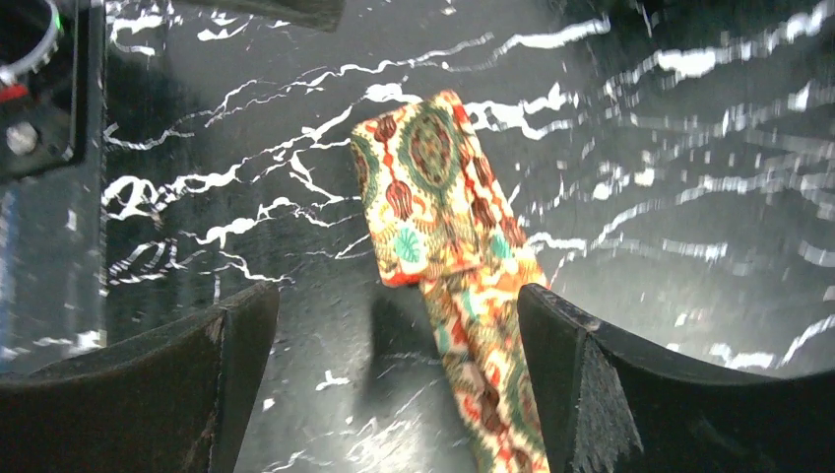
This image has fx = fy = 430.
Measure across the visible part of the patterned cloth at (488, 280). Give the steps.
Real size ≈ 5.7 cm
Opposite edges: (428, 310), (535, 258)
Size in pixels = √((535 - 428)² + (310 - 258)²) = 119 px
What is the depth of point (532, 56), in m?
0.23
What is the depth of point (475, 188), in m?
0.21
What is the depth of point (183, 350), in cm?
8.8
